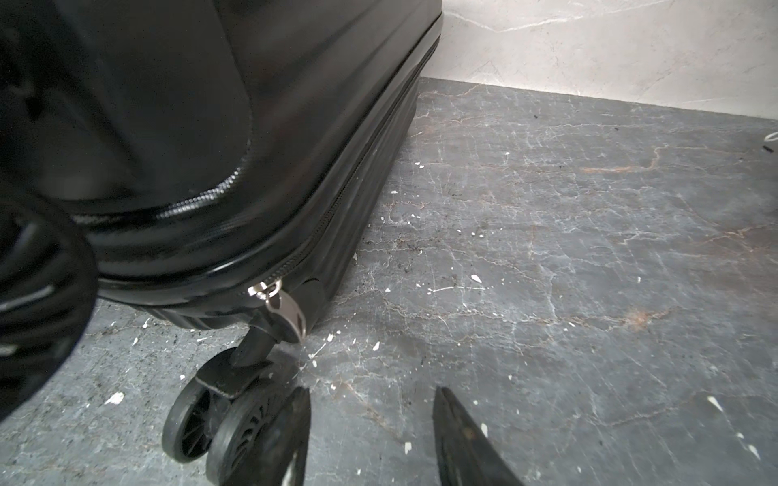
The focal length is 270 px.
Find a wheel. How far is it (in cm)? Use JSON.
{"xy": [184, 431], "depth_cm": 13.9}
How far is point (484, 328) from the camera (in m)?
0.212
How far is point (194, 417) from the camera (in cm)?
14.4
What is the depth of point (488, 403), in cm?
18.3
